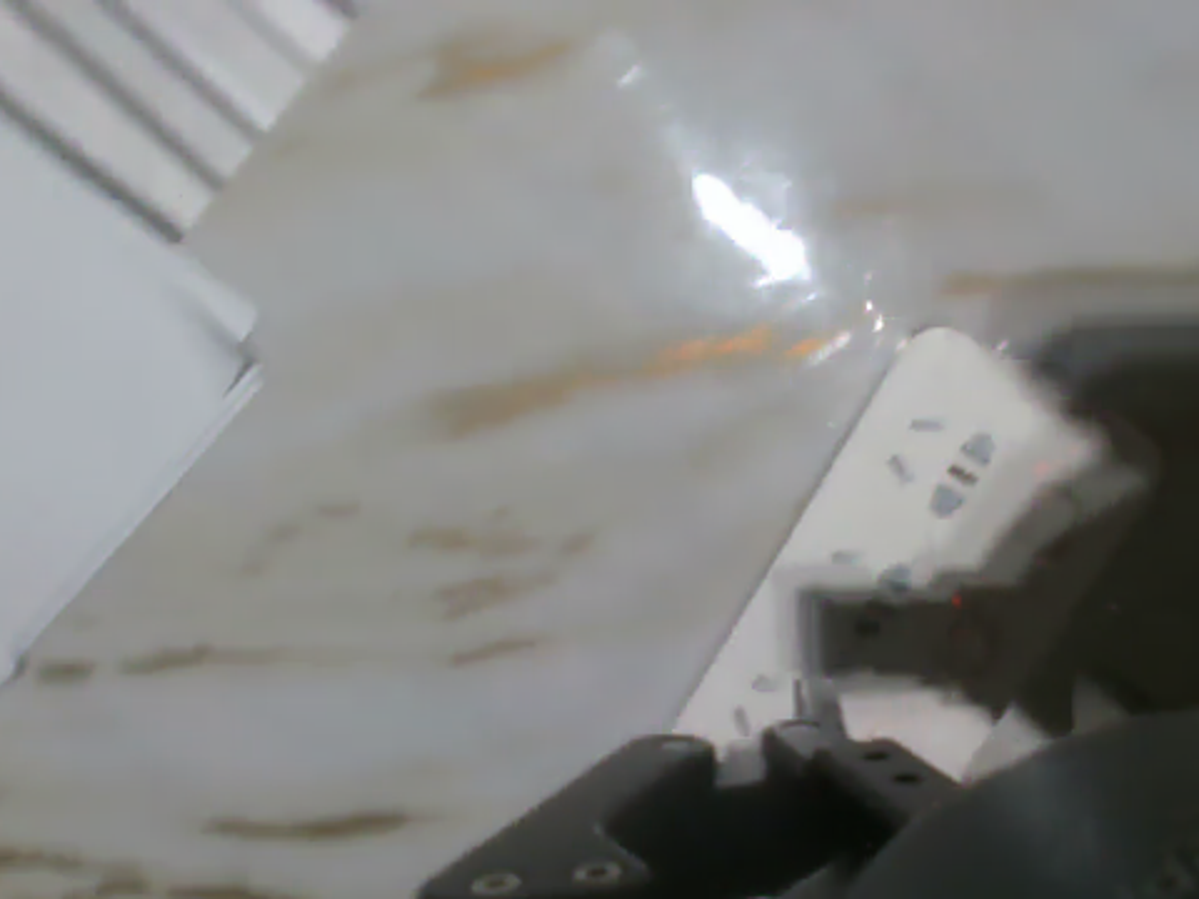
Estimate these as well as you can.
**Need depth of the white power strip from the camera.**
approx. 28.8 centimetres

